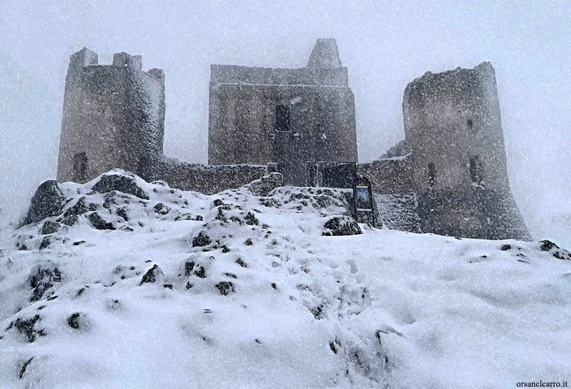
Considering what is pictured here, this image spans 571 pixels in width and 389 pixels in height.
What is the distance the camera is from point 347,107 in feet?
68.6

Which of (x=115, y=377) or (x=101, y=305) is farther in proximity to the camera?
(x=101, y=305)

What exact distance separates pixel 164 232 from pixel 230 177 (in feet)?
28.0

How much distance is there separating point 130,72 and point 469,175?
12527 millimetres

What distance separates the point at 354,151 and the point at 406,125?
384cm

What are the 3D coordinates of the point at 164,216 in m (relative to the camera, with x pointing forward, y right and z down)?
(8.28, -2.21, 0.41)

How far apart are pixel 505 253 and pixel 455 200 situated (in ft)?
33.9

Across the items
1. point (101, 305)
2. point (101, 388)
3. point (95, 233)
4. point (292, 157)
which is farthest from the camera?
point (292, 157)

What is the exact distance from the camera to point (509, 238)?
14234 millimetres

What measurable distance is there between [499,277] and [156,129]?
1473 centimetres

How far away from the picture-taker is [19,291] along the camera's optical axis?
5.20m

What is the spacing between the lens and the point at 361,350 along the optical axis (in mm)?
3682

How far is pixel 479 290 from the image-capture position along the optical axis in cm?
434

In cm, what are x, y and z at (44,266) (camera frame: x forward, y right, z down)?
(539, -286, 86)

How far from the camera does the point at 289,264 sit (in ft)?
17.3

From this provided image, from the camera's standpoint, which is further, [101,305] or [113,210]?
[113,210]

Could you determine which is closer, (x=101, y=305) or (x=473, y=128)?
(x=101, y=305)

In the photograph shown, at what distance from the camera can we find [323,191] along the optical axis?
13211mm

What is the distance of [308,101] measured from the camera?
2059 cm

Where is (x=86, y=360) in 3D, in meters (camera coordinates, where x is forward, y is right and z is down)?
(3.16, -1.39, 1.15)

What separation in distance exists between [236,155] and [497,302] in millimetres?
15548

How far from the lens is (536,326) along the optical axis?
12.3 feet

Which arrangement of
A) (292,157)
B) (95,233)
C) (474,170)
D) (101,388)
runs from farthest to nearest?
1. (292,157)
2. (474,170)
3. (95,233)
4. (101,388)
